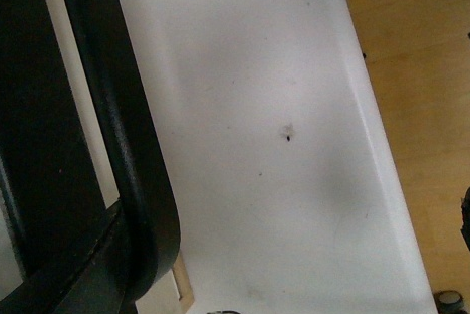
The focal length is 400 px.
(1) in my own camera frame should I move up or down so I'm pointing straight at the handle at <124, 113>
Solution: Up.
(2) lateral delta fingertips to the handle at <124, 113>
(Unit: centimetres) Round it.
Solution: Left: 4cm.
